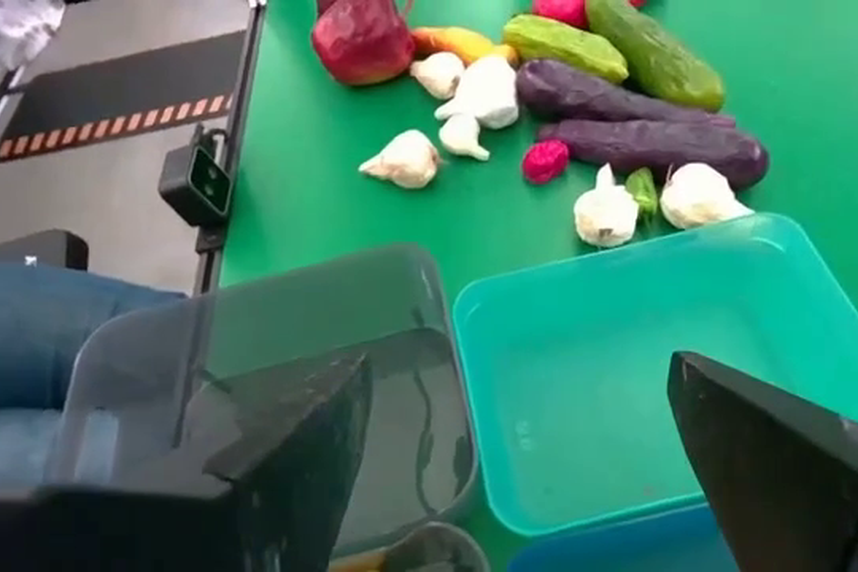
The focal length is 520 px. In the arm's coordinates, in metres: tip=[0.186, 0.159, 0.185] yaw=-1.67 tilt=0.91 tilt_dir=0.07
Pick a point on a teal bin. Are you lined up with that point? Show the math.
Teal bin: pixel (609, 374)
Spot straight below the gripper: (575, 504)
Error right in the image: about 0.026 m
Error up in the image: about 0.072 m
Image right, in the arm's axes = (cos(yaw), sin(yaw)) = (cos(-1.67), sin(-1.67)) = (-0.099, -0.995)
Image up, in the arm's axes = (-sin(yaw), cos(yaw)) = (0.995, -0.099)
Move = error right * image right + error up * image up = 0.026 * (-0.099, -0.995) + 0.072 * (0.995, -0.099) = (0.069, -0.033) m
New position = tip + move = (0.186, 0.159) + (0.069, -0.033) = (0.255, 0.126) m
Distance to move = sqrt(0.069^2 + (-0.033)^2) = 0.076 m
Lined up (within 0.02 m)? 0.076 >= 0.02, so no
